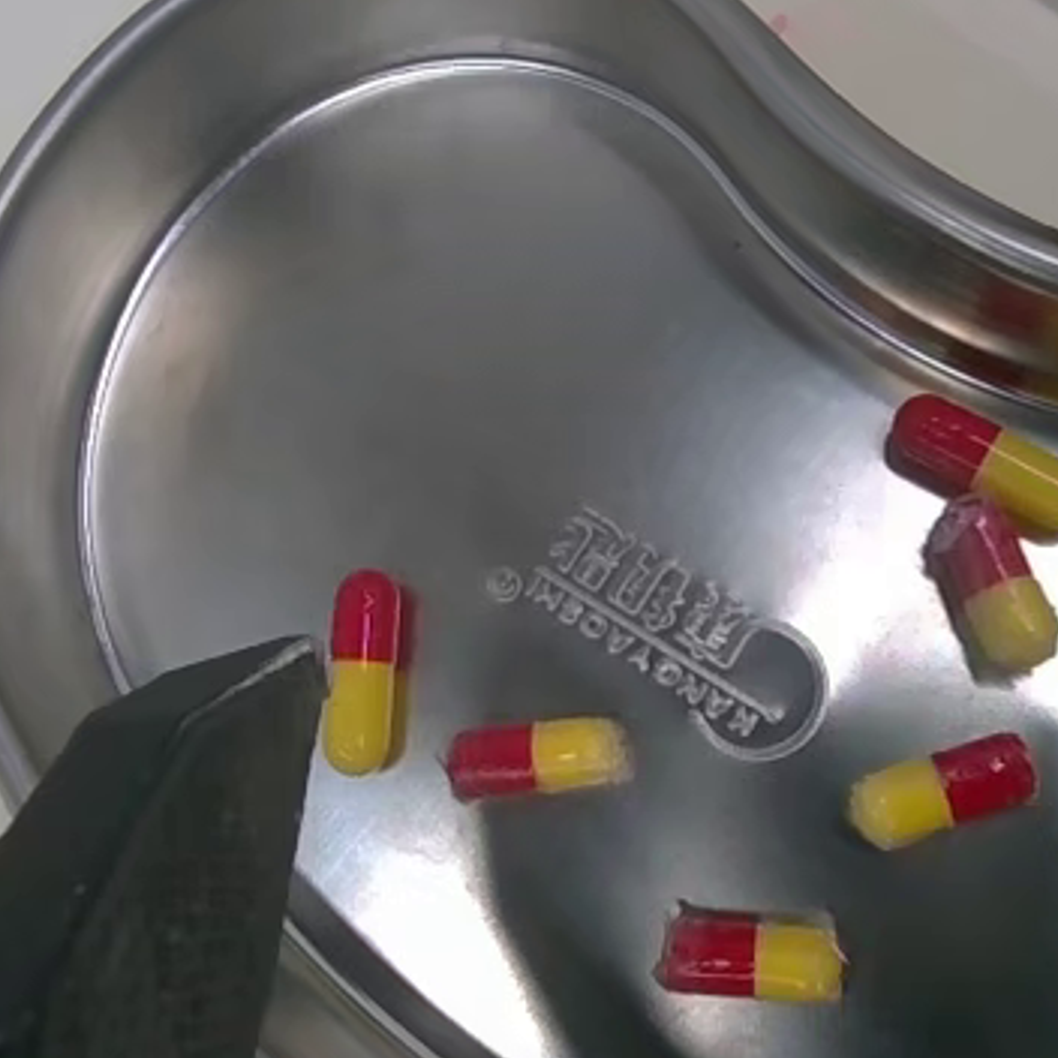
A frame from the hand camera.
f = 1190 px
Operator: What depth does the camera see the tray at pixel (449, 253) at?
A: 14.5 cm B: 7.3 cm
Robot: A: 14.5 cm
Operator: How long is it, the red-yellow capsule at pixel (978, 560)?
Robot: 1.8 cm.
Operator: depth of the red-yellow capsule at pixel (978, 560)
A: 12.2 cm B: 21.2 cm C: 7.0 cm
Robot: A: 12.2 cm
